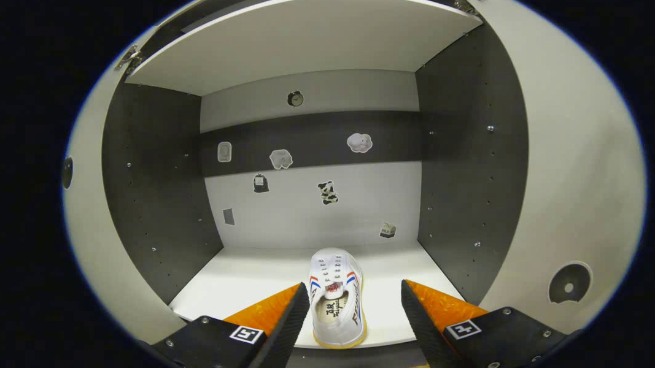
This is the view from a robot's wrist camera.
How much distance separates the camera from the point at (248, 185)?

Approx. 38.8 cm

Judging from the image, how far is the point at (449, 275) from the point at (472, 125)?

Approx. 25.9 cm

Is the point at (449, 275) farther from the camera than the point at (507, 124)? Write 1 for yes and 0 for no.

1

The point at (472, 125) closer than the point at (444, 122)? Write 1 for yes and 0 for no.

1

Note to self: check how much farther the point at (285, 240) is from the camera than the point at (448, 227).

Approx. 15.6 cm

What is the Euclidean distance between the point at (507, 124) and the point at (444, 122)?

Approx. 14.6 cm

